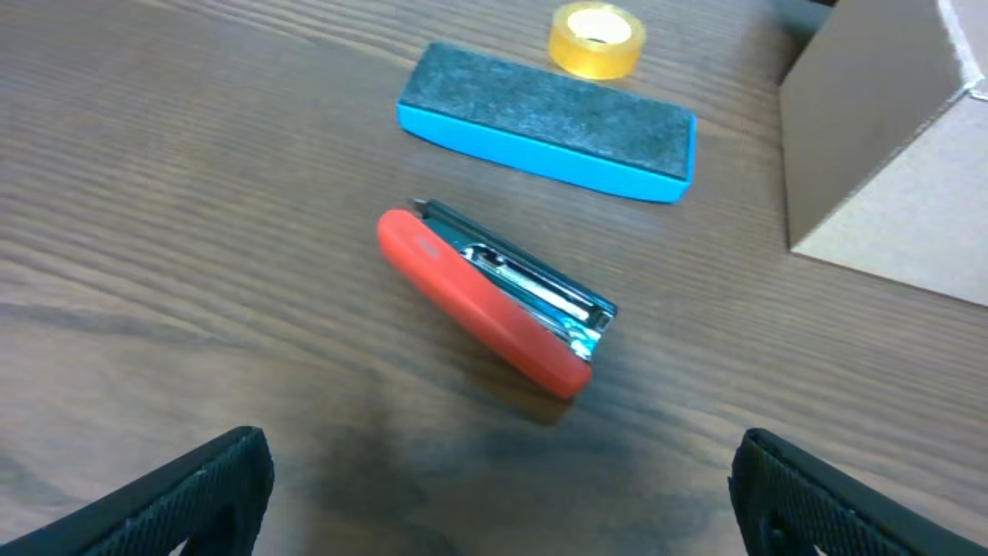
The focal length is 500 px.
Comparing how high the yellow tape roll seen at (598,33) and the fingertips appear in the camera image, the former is higher.
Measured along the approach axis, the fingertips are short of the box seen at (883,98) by 14.7 centimeters.
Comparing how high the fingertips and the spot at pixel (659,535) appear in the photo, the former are higher.
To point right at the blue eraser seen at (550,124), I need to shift 2.6 centimeters to the right and 3.3 centimeters up.
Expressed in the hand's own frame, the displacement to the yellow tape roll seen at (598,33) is 6.1 centimeters to the right, 7.3 centimeters up and 26.5 centimeters forward.
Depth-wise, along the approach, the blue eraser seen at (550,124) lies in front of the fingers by 17.7 centimeters.
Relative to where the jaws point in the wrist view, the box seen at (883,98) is 4.9 centimeters up.
